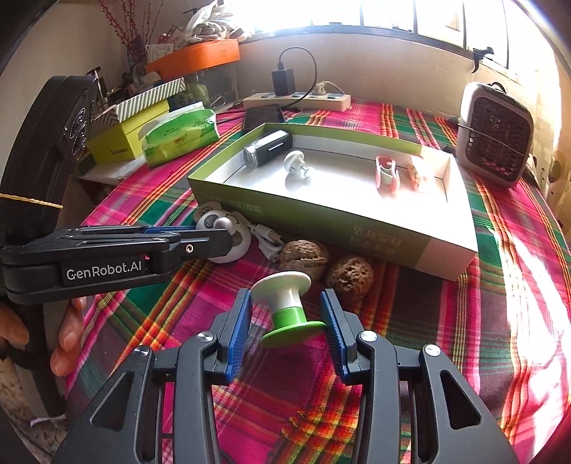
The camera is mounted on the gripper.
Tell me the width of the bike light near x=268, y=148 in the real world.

Approximately 2.9 cm

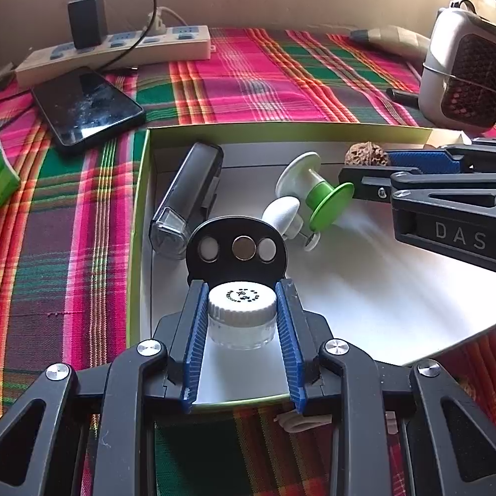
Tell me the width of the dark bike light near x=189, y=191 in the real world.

Approximately 2.3 cm

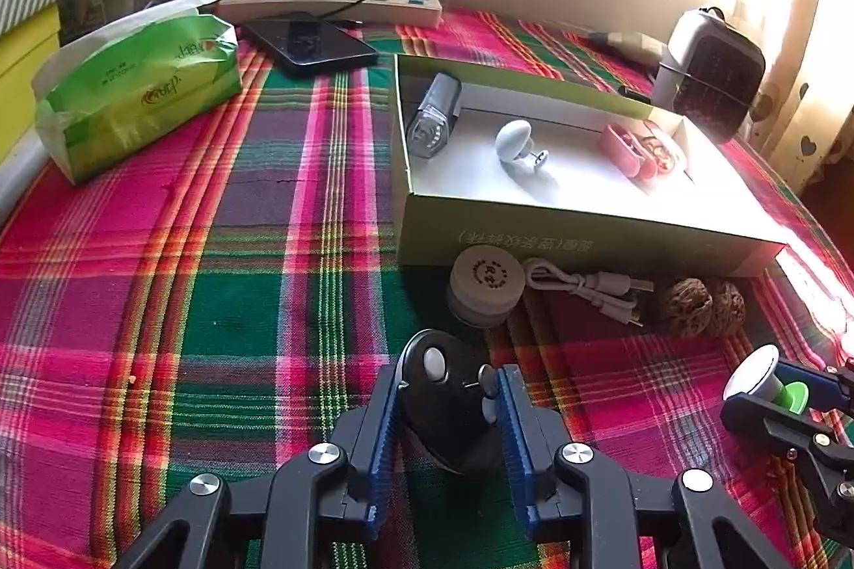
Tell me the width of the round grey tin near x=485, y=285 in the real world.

Approximately 2.6 cm

